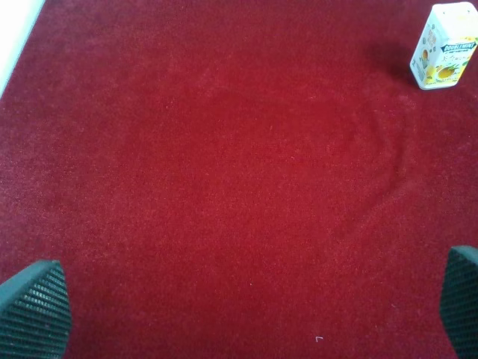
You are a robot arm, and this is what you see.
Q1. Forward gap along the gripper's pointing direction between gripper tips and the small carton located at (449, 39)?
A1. Estimated 34.9 cm.

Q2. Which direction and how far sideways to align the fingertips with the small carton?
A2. My estimate is 19.6 cm right.

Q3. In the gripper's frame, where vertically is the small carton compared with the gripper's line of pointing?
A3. Around 2.2 cm up, I think.

